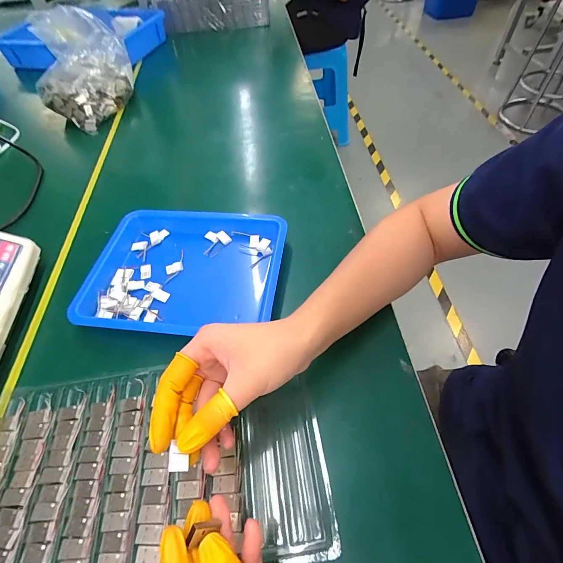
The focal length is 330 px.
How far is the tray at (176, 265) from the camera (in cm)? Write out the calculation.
Endpoints: (84, 278), (276, 289)
Actual size ≈ 22.4 cm
Size in pixels = √((276 - 84)² + (289 - 278)²) = 192 px
Distance = focal length · actual size / size in pixels = 330 · 22.4 / 192 = 38.5 cm
